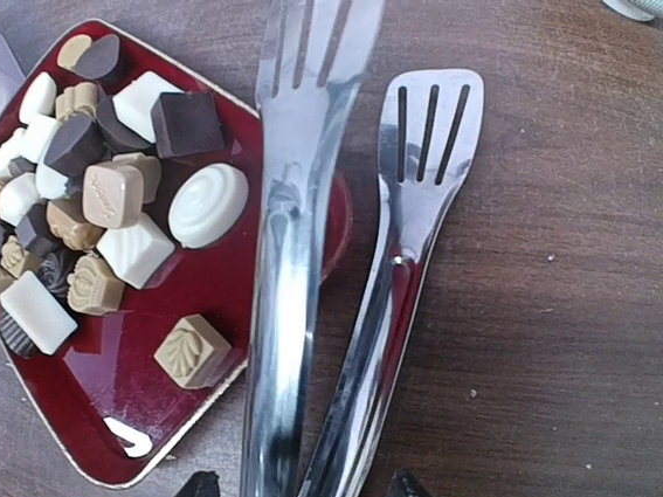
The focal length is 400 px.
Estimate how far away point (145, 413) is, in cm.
16.2
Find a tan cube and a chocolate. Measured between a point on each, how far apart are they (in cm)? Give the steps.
Tan cube: at (191, 353), depth ≈ 14.3 cm
Chocolate: at (186, 119), depth ≈ 15.1 cm
Difference across the image ≈ 9.4 cm
Depth difference = 15.1 - 14.3 = 0.8 cm
Total distance = √(difference across the image² + depth difference²) = √(9.4² + 0.8²) = 9.4 cm
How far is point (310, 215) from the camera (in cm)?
10.9
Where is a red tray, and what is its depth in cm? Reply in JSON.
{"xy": [103, 374], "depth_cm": 17.1}
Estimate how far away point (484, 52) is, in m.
0.152
